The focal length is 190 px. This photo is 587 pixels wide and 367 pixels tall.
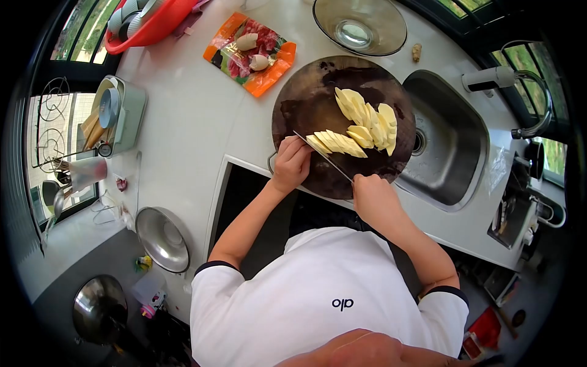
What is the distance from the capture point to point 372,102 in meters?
0.364

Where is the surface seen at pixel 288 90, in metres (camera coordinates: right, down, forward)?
(-0.011, -0.200, 0.373)

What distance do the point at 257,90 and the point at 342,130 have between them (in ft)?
0.714

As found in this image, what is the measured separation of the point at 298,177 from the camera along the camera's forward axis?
38.0cm

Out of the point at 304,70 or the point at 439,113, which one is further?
the point at 439,113

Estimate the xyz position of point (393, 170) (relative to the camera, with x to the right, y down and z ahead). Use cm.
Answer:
(23.5, -2.9, 40.2)

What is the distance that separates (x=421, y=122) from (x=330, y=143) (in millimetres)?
506

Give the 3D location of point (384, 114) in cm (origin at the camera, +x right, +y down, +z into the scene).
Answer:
(19.6, -14.7, 35.7)

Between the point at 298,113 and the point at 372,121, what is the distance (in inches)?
6.23

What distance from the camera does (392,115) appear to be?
0.355 metres

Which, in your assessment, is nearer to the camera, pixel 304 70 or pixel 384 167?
pixel 304 70

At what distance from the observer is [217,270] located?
29.2 centimetres

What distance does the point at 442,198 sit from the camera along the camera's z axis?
60.1 centimetres

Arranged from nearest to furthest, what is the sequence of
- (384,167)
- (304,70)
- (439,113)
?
(304,70) < (384,167) < (439,113)

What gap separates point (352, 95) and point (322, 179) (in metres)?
0.198

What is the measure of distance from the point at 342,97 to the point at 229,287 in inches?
16.35

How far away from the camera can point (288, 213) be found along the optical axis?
65.0 cm

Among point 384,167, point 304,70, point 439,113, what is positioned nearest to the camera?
point 304,70

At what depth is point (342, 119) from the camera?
38.1cm

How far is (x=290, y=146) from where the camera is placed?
34.7 centimetres

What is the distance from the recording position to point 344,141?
14.36 inches

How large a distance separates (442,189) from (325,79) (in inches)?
25.60
